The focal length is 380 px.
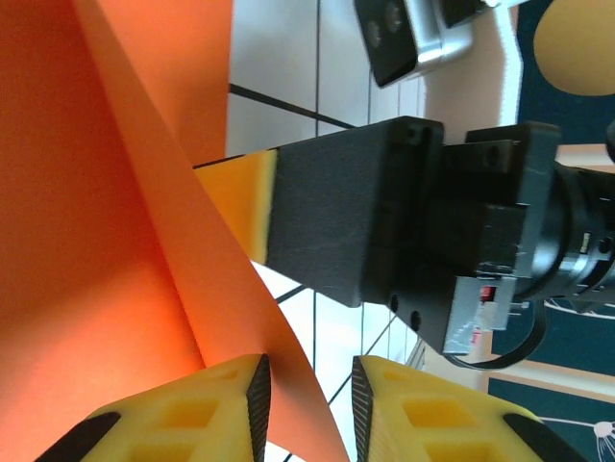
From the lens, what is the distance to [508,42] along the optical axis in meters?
0.122

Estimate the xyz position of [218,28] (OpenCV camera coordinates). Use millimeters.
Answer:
(-33, -78, 143)

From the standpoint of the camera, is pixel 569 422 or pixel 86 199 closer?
pixel 86 199

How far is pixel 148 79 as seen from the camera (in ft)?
0.385

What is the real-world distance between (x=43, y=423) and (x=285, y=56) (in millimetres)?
176

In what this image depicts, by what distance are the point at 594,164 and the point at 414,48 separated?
0.569 metres

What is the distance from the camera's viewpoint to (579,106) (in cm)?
55.0

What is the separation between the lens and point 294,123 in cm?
20.2

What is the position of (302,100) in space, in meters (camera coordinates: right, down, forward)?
(-0.002, -0.073, 0.208)

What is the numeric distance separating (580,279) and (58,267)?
169mm

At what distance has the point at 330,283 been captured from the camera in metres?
0.121

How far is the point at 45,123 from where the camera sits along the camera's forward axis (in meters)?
0.092

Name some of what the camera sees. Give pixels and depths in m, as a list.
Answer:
- paper (97, 242): 0.107 m

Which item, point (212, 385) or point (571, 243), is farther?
point (571, 243)

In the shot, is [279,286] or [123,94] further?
[279,286]

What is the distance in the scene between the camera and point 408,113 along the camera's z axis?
0.441 meters

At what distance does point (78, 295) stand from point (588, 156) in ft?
2.184

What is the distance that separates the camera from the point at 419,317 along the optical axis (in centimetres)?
12.0
